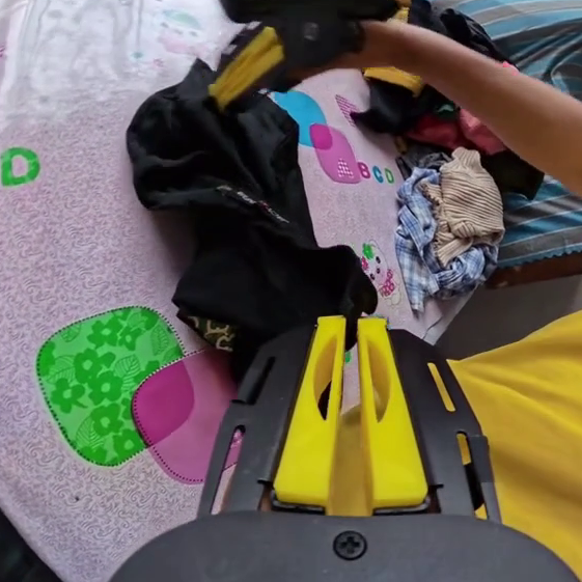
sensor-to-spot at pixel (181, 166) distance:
0.300 m
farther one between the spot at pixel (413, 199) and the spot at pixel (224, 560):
The spot at pixel (413, 199)
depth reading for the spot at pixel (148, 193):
0.308 m
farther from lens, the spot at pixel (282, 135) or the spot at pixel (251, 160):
The spot at pixel (282, 135)
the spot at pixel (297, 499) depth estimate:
0.058 m
